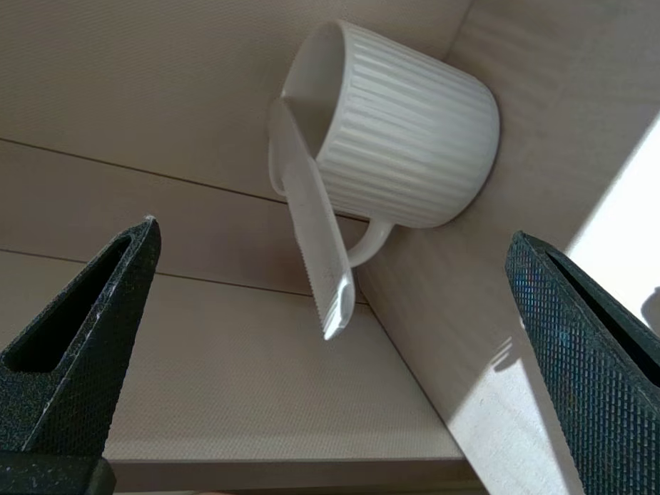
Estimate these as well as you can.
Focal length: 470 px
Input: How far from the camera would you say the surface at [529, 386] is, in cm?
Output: ~19.5 centimetres.
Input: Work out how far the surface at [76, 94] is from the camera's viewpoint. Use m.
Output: ~0.228 metres.
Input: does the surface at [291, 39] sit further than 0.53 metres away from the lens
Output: Nope.
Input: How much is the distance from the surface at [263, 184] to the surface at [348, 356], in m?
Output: ~0.115 metres.
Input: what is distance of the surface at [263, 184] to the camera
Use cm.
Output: ~28.4 centimetres.
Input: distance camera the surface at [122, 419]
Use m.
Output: ~0.161 metres.
